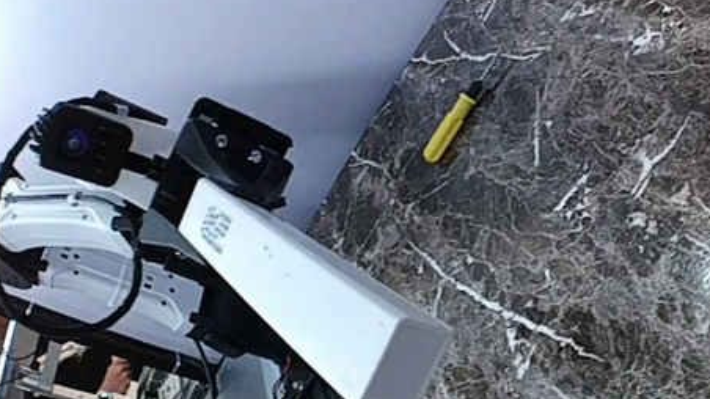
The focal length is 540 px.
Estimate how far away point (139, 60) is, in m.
0.637
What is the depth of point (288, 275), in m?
0.168
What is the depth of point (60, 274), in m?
0.507
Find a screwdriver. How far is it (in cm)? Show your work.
Position in the image: (468, 99)
Endpoints: (427, 161), (497, 56)
Span in pixels = sqrt((497 - 427)^2 + (161 - 56)^2) = 126 px
Real span: about 13.9 cm
Depth = focal length * real span / span in pixels = 540 * 13.9 / 126 = 59.6 cm
